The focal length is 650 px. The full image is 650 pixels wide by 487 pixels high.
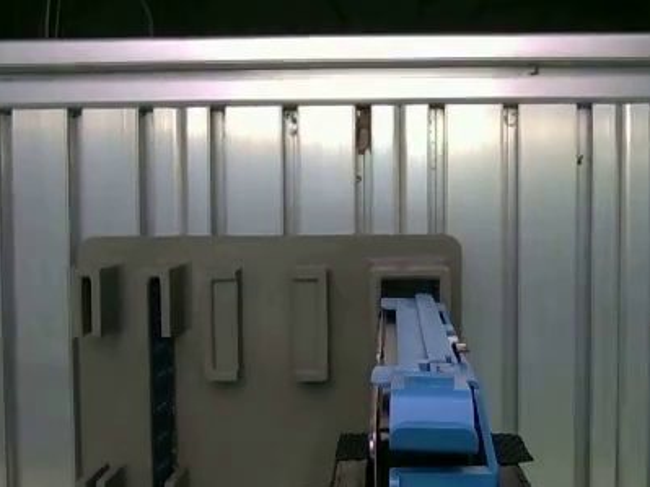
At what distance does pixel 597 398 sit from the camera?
1.139 ft

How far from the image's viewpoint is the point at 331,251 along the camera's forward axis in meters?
0.348

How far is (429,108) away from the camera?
0.347 metres

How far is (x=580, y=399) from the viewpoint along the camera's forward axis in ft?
1.145

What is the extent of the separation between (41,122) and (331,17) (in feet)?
2.920

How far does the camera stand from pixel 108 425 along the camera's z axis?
1.216 feet

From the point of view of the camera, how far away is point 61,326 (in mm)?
377

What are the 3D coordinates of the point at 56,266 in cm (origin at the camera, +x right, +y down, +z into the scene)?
(-14.9, 1.2, 37.5)

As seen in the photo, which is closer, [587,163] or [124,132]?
[587,163]

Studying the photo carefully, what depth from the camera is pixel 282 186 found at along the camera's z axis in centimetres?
35.7

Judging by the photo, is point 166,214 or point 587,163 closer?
point 587,163

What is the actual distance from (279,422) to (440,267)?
0.408 feet

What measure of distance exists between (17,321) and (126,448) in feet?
0.310

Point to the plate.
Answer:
(256,435)

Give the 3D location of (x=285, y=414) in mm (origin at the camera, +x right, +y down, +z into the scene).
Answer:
(-20, 92, 357)

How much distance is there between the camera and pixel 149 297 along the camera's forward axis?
0.335 meters

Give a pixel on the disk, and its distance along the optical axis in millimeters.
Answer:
(419, 336), 200 millimeters

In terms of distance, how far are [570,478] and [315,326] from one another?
0.165 meters
